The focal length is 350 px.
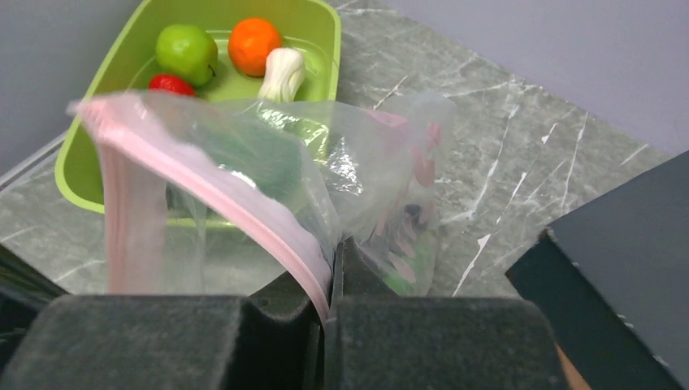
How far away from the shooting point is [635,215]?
0.126m

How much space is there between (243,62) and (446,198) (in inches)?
13.28

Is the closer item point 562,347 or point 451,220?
point 562,347

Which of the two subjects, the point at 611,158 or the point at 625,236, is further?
the point at 611,158

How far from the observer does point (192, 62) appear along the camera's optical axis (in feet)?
1.500

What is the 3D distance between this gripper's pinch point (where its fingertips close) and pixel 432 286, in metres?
0.287

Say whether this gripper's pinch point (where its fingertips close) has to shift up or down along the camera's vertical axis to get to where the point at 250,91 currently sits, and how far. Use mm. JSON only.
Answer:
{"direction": "up", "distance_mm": 166}

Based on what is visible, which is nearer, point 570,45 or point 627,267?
point 627,267

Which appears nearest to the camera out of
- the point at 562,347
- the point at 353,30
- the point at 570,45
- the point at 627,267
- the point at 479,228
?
the point at 627,267

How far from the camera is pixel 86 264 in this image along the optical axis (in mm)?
395

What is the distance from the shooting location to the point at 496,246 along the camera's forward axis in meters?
0.429

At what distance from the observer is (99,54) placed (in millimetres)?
486

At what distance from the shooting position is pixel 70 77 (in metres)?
0.473

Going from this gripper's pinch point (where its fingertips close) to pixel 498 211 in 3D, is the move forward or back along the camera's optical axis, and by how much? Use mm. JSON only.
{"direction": "forward", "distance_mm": 301}

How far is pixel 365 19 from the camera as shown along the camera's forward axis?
0.599 metres

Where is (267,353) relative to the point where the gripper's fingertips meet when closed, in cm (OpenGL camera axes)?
(-0.5, -0.1, 10.6)

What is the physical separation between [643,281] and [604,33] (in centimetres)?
47.2

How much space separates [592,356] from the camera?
126mm

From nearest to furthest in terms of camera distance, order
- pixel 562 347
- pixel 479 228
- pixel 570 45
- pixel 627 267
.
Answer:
pixel 627 267 → pixel 562 347 → pixel 479 228 → pixel 570 45

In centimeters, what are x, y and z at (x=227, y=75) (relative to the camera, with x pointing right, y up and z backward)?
(-18.3, 17.4, -52.0)

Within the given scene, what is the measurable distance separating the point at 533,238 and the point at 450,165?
0.138 m

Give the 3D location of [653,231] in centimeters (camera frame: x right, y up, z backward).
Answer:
(10.6, -1.3, -12.2)

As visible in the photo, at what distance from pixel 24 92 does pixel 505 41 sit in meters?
0.664

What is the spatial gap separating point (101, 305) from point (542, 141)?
563 millimetres

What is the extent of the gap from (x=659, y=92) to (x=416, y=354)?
60.7 cm

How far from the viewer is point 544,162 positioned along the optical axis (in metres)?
0.487

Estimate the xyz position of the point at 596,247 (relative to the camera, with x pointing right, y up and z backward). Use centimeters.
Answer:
(8.4, -1.8, -11.9)
